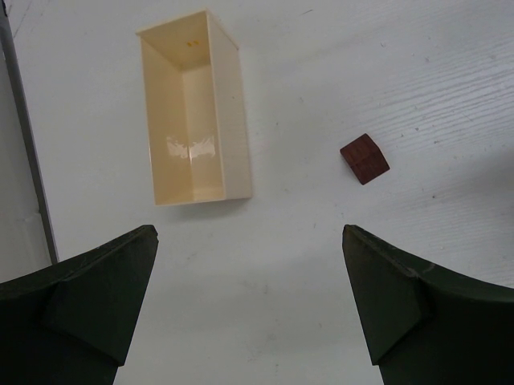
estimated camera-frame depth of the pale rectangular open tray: 14in
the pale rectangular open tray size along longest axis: 7in
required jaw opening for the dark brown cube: 1in
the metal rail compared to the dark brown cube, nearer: the dark brown cube
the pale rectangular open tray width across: 4in
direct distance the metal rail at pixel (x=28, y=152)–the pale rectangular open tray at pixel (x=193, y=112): 11in
